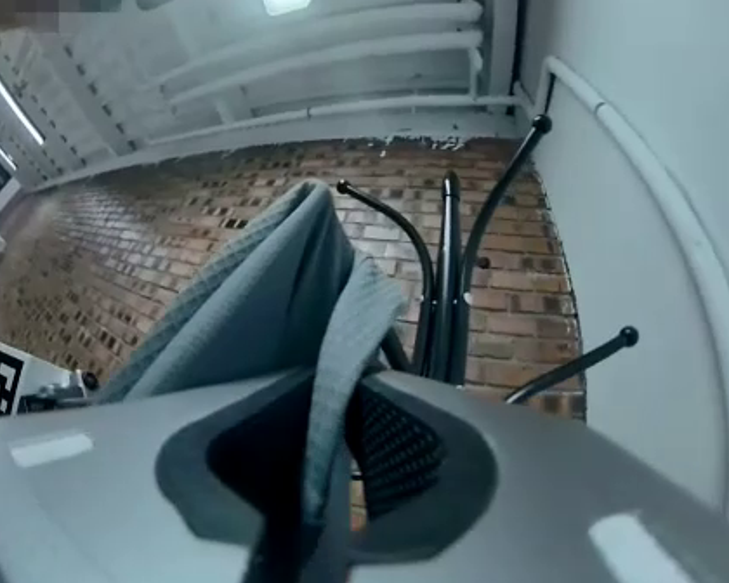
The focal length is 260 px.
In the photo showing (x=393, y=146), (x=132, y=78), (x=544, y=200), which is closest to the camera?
(x=544, y=200)

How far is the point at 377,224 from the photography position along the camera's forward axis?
820 millimetres

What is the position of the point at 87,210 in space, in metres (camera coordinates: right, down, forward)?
(-2.168, -0.528, 1.347)

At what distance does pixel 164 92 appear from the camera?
1.103 meters

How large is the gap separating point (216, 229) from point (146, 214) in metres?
0.623

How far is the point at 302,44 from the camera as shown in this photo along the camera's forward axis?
882mm

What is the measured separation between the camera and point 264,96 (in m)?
1.360

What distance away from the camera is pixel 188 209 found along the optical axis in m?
1.041

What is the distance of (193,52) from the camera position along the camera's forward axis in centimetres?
90.6

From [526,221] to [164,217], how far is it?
1539 mm

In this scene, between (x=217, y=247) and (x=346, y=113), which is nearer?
(x=217, y=247)

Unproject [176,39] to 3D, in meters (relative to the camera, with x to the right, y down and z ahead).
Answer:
(-1.213, -1.606, 0.952)

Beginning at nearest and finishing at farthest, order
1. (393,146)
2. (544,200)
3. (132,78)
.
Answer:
(544,200), (393,146), (132,78)

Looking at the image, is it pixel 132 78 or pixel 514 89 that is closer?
pixel 514 89

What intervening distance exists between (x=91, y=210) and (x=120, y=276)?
3.918ft

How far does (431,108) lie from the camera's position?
1.090 metres

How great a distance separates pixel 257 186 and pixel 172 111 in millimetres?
1085

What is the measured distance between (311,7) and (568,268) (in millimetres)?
1605

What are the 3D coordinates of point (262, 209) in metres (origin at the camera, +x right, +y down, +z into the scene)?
(-0.398, -0.317, 0.945)

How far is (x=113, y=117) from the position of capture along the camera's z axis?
1.569m

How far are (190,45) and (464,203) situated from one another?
166.6cm

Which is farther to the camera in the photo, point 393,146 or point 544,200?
point 393,146

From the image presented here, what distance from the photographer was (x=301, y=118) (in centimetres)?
106.0
